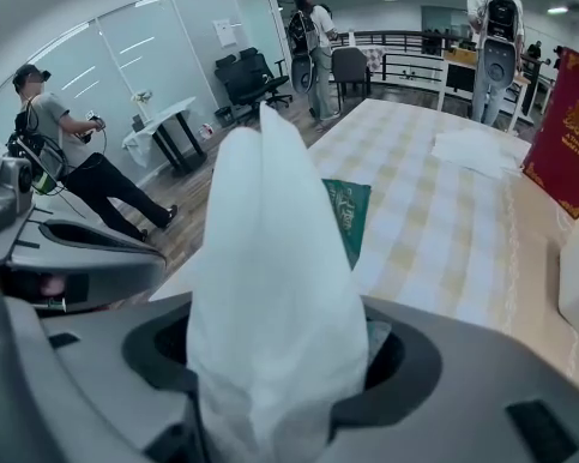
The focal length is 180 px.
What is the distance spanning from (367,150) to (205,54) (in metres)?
3.287

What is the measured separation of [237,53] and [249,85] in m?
0.865

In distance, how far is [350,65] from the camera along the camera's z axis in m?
1.514

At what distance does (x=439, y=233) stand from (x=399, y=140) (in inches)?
9.56

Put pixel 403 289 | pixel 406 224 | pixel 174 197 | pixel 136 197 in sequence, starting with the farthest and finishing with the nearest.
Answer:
pixel 174 197
pixel 136 197
pixel 406 224
pixel 403 289

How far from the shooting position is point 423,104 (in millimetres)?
1838

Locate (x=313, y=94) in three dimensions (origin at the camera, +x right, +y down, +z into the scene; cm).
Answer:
(30.3, -161.8, 177.9)

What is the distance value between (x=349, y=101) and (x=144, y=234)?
3.187 m

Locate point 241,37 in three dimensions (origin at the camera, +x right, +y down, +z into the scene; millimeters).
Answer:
(-829, -3368, 2053)

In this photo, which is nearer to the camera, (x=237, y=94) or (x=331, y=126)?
(x=331, y=126)

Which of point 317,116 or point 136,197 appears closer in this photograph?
point 136,197

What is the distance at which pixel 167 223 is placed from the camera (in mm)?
1523

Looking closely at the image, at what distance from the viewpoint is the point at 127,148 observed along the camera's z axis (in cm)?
141.9

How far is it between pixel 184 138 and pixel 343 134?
2795 mm

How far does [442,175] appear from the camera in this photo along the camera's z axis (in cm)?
26.2

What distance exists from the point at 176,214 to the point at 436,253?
191.4 centimetres

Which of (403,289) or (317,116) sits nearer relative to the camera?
(403,289)

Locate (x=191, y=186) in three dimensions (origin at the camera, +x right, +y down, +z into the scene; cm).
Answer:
(-110.4, -48.3, 182.7)

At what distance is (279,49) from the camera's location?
8.803 ft

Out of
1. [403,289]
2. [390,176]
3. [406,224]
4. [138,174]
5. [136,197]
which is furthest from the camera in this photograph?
[138,174]

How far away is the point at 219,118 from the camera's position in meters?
2.571

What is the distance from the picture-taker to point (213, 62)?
2.013 meters

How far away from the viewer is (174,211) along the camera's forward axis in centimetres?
158.0
